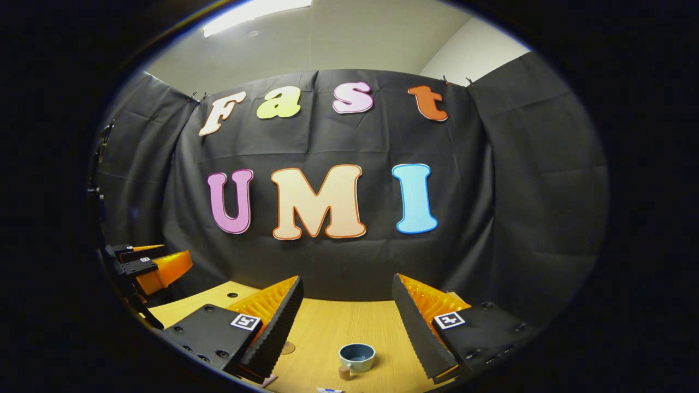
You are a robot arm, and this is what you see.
> Depth to the wooden desktop at pixel (327, 333), please. (in cm) Just the number.
40.5
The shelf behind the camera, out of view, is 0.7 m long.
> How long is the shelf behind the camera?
0.7 m
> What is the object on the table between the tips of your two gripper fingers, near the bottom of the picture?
A small cup
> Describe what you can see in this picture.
A fisheye view shows black and orange gripper fingers over a wooden table with a small cup on it, in front of a black cloth backdrop with colourful letters.
> How far away from the viewer does point (254, 229) sit (cm)? Just the number.
64.1
> In this picture, how far from the camera is point (334, 207) (cm)? Just the number.
65.3
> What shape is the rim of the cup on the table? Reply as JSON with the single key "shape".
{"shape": "round"}
> Estimate depth: point (481, 180). (in cm) Just the number.
66.5
